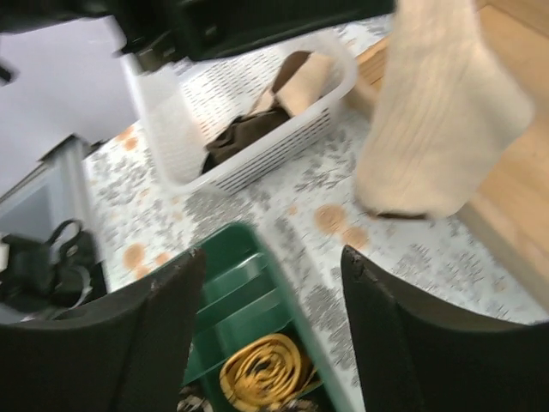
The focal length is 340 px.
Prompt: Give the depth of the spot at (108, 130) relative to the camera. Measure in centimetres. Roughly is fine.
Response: approx. 70 centimetres

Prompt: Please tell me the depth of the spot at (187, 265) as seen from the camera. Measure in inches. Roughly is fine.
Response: approx. 5 inches

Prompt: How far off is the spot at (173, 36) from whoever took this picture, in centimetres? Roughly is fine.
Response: approx. 14 centimetres

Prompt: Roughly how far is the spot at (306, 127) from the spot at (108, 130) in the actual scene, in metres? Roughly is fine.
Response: approx. 0.49 metres

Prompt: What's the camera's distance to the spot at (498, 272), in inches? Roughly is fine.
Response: approx. 13 inches

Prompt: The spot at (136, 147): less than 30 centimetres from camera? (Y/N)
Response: N

